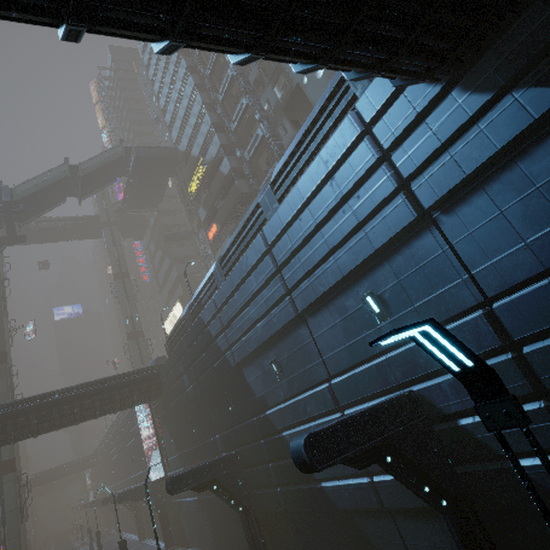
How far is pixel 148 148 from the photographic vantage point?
146 feet

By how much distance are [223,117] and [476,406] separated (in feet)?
124

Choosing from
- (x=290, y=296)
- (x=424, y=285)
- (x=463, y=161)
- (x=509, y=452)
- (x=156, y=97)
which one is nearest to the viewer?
(x=509, y=452)

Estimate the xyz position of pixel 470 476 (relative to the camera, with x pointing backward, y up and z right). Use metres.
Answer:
(-9.56, -4.43, 4.28)

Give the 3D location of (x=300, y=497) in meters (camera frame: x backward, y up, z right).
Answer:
(-15.53, -8.29, 0.85)

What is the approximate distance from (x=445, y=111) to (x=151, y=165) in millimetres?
42933

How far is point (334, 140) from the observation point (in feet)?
36.8

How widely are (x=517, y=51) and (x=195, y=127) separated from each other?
3846cm

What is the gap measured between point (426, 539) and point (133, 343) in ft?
147

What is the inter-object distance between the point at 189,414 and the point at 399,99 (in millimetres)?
22713

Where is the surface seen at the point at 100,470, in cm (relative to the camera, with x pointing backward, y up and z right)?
(-6850, -3435, -3098)

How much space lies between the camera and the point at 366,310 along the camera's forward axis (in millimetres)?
11549

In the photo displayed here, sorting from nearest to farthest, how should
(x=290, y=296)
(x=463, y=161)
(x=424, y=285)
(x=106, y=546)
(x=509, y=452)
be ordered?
(x=509, y=452) → (x=463, y=161) → (x=424, y=285) → (x=290, y=296) → (x=106, y=546)

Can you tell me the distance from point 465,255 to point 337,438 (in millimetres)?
4833

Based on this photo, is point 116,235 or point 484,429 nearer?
point 484,429

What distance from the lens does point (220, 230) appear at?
39348 millimetres

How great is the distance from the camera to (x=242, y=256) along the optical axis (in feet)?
57.4

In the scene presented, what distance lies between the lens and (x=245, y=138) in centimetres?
3807

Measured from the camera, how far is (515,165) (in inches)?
309

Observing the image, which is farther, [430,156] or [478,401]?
[430,156]

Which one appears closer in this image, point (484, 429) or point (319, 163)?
point (484, 429)

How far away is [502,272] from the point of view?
27.6 feet

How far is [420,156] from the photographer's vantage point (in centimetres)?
915
